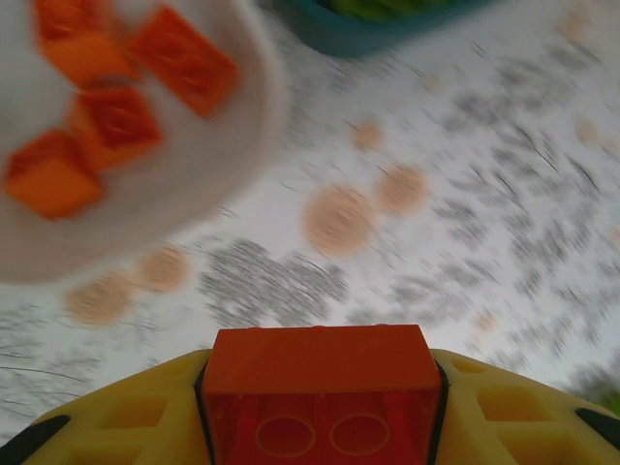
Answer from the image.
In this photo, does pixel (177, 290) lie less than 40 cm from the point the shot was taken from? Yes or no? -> yes
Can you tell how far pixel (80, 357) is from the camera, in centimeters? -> 22.1 cm from the camera.
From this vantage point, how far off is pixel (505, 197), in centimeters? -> It's about 22.7 cm away.
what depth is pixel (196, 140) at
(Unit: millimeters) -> I'd estimate 212 mm.
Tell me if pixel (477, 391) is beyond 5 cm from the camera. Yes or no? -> yes
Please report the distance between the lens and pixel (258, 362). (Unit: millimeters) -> Estimated at 74 mm.
